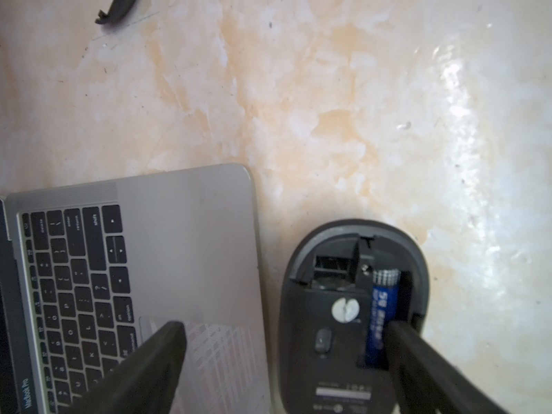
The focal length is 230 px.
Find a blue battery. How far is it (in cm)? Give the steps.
Position in the image: (385, 278)
Endpoints: (376, 366), (387, 269)
Size in the image = √((387 − 376)² + (366 − 269)²) = 98 px
Physical size ≈ 3.7 cm
Depth = focal length × physical size / size in the image = 230 × 3.7 / 98 = 8.7 cm
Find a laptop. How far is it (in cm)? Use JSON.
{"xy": [77, 265], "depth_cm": 16.3}
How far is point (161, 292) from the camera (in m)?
0.144
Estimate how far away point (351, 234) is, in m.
0.091
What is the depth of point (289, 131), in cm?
12.2
